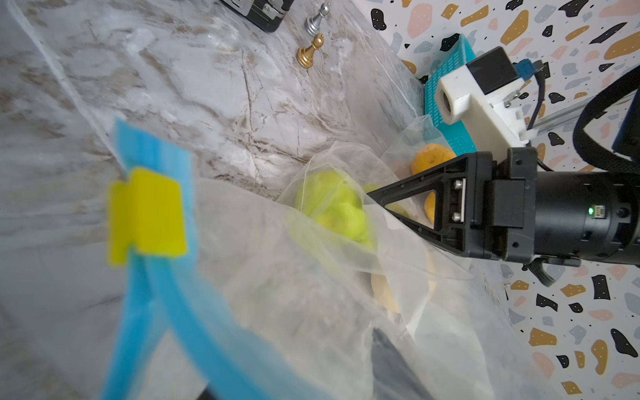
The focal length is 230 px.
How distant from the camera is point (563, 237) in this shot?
0.531 ft

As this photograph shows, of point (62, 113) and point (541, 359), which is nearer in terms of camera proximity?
point (62, 113)

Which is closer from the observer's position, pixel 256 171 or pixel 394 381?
pixel 394 381

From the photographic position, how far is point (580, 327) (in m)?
0.55

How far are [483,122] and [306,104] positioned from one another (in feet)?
0.62

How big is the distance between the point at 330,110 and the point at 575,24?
1.936 ft

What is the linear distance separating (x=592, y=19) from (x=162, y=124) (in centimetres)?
80.0

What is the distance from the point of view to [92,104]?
0.16 m

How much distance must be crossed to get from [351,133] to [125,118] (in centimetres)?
25.7

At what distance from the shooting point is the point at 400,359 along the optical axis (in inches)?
10.79

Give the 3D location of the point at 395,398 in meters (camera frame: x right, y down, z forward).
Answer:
(0.022, 0.053, 0.065)

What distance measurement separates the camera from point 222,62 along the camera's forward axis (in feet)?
0.77

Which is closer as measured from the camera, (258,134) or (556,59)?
(258,134)

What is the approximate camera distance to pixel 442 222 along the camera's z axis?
0.20 meters

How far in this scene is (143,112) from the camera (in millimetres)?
179

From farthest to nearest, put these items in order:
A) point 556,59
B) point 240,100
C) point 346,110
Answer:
point 556,59, point 346,110, point 240,100

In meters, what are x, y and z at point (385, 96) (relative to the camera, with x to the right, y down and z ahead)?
(0.121, -0.179, 0.443)

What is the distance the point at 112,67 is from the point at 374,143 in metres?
0.32

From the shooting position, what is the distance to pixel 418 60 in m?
0.59

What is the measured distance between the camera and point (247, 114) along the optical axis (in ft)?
0.78

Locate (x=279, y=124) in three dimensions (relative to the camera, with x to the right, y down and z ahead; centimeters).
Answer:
(-4.5, -7.7, 26.1)

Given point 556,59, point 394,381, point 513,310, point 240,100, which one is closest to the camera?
point 394,381

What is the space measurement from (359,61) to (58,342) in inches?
18.21
